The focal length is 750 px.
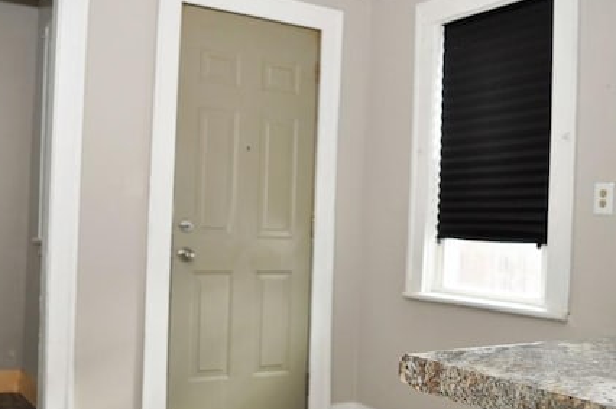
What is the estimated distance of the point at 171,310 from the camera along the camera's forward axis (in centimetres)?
360

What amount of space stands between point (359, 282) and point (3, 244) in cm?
225

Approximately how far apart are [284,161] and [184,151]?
22.5 inches

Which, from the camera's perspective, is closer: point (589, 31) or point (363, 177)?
point (589, 31)

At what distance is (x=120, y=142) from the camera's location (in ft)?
11.4

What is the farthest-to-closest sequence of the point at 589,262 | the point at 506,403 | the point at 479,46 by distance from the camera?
the point at 479,46, the point at 589,262, the point at 506,403

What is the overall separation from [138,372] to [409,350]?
135cm

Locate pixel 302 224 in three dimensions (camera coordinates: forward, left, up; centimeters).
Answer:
(403, 3, -11)

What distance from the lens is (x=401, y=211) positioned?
3939 millimetres

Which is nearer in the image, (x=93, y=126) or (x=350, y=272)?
(x=93, y=126)

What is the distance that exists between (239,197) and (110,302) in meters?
0.85

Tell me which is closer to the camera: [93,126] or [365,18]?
[93,126]

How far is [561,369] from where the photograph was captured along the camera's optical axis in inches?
44.4

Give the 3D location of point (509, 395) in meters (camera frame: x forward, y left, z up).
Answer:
(1.02, -0.27, -0.26)

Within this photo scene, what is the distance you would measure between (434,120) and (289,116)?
75 cm

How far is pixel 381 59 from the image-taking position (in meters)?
4.14

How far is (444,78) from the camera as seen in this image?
3789 millimetres

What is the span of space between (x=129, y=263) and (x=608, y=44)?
88.3 inches

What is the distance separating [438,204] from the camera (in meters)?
3.78

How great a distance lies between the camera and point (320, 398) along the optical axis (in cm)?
403

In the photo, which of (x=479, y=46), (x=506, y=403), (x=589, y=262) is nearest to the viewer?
(x=506, y=403)

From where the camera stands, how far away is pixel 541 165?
327cm

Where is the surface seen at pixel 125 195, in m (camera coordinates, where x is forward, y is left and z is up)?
(3.48, 0.86, 0.04)
